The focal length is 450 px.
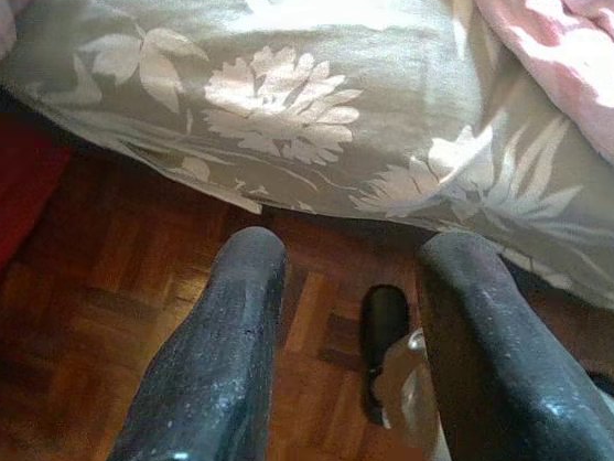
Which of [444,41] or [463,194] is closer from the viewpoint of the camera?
[444,41]

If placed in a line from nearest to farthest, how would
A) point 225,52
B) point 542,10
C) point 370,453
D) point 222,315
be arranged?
point 222,315
point 542,10
point 225,52
point 370,453

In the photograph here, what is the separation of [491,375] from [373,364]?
0.59 m

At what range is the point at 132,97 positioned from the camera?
1.015ft

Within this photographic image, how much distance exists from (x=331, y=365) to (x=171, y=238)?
0.31 meters

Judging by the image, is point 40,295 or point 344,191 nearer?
point 344,191

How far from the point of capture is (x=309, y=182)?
14.10 inches

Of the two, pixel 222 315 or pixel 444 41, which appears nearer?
pixel 222 315

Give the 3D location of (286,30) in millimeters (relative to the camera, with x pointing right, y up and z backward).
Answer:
(-12, 114, -254)

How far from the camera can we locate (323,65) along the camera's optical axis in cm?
25.7

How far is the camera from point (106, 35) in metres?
0.28

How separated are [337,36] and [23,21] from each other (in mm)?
196

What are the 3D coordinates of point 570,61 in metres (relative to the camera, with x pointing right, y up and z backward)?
(0.134, 0.086, -0.221)

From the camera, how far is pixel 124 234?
27.13 inches

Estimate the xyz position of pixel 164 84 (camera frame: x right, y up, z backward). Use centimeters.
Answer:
(-9.2, 9.4, -28.9)

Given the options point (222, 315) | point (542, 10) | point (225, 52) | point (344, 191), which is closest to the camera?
point (222, 315)

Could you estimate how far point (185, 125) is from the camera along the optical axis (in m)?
0.33

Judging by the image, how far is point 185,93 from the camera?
0.950 feet

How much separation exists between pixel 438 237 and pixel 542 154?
201 millimetres

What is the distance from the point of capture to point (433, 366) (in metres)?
0.09

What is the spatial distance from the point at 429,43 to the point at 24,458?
2.647 feet

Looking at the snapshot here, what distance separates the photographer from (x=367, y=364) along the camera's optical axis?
25.01 inches

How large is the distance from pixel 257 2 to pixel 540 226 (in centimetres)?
24.0
